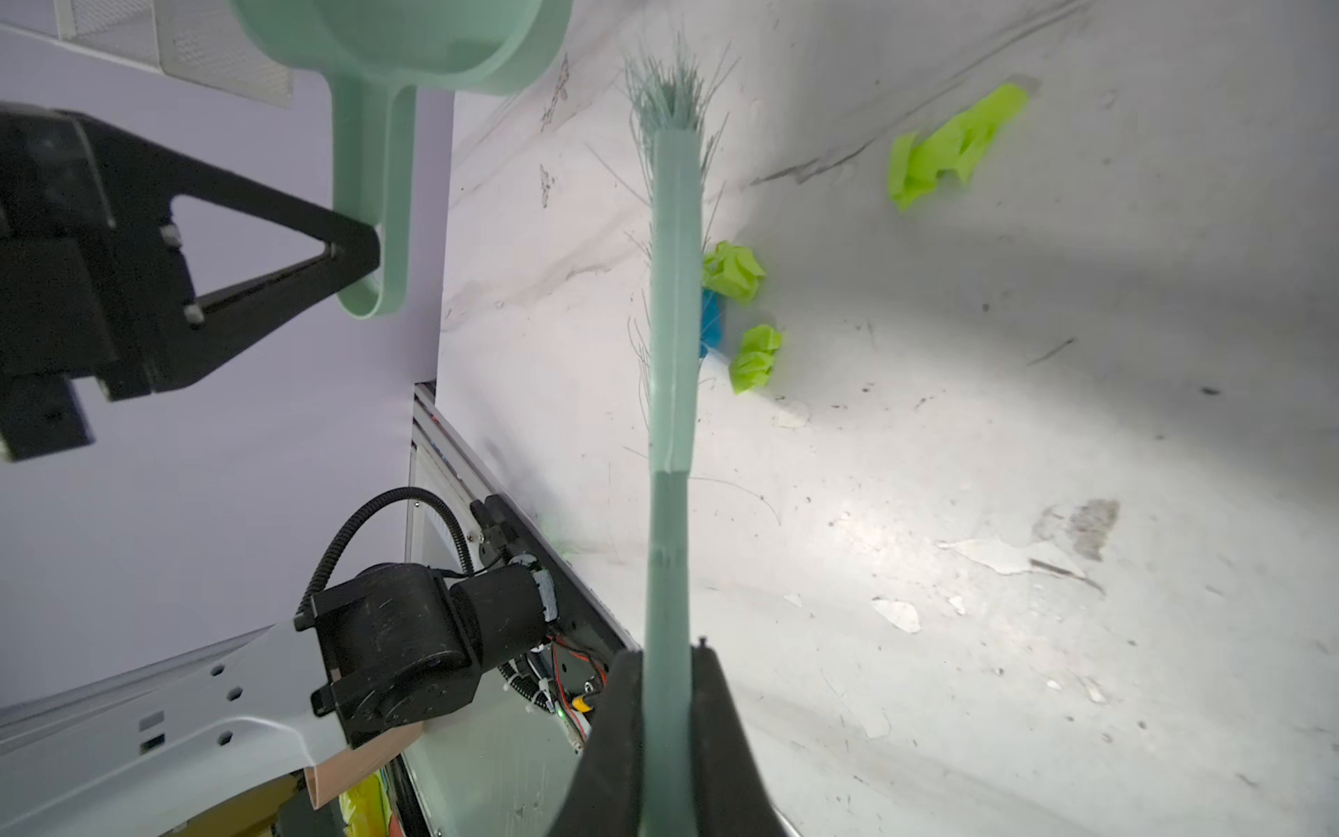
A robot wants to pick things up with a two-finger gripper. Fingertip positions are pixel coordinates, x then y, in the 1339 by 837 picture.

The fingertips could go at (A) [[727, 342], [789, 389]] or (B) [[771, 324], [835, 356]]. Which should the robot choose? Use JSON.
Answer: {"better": "A", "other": "slips"}

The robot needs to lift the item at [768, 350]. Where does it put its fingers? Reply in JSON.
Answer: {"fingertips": [[726, 345], [793, 379]]}

